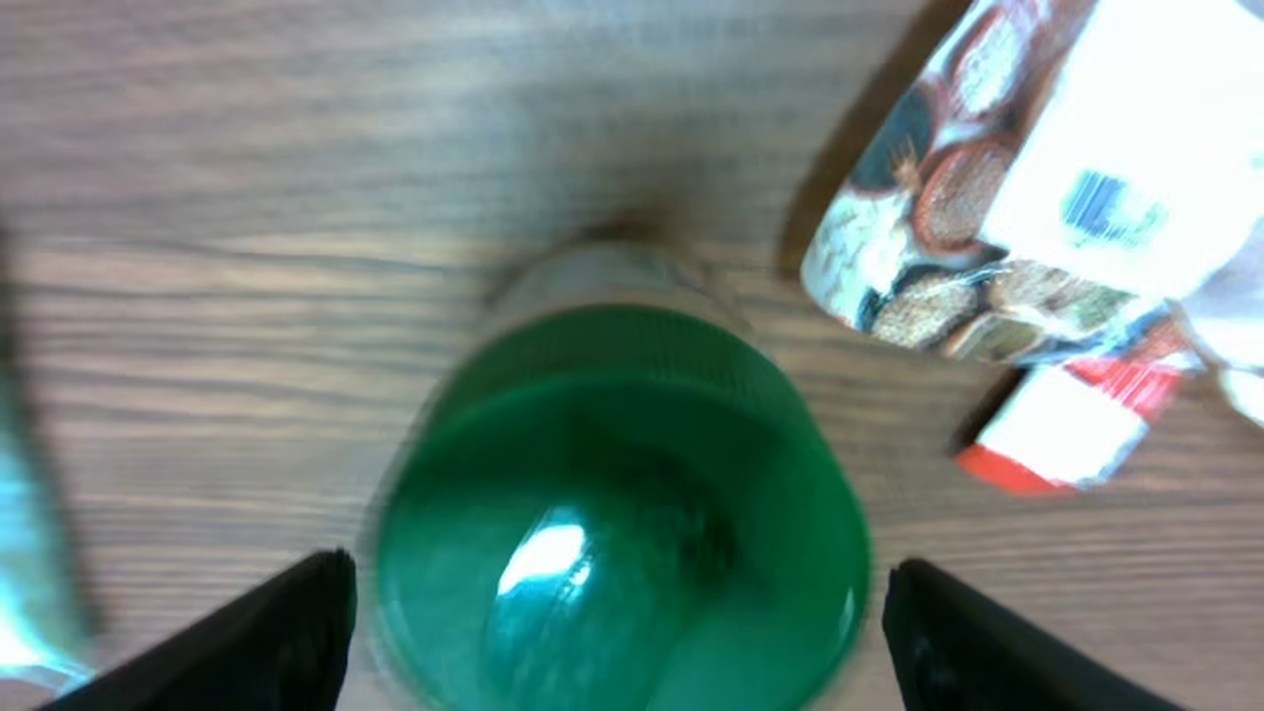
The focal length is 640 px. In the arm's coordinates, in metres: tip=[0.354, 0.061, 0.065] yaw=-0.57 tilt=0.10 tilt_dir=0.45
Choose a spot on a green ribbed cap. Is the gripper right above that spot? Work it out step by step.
Green ribbed cap: pixel (621, 546)
Going straight down, the gripper lands at: (625, 587)
Error right in the picture ≈ -0.001 m
Error up in the picture ≈ 0.018 m
Picture right, in the arm's axes = (cos(yaw), sin(yaw)) = (cos(-0.57), sin(-0.57)) = (0.842, -0.540)
Picture up, in the arm's axes = (-sin(yaw), cos(yaw)) = (0.540, 0.842)
Move = error right × picture right + error up × picture up = -0.001 × (0.842, -0.540) + 0.018 × (0.540, 0.842) = (0.009, 0.016) m
New position = tip + move = (0.354, 0.061) + (0.009, 0.016) = (0.363, 0.077) m
Length of the move = √(0.009² + 0.016²) = 0.018 m
Lined up (within 0.02 m)? 0.018 < 0.02, so yes
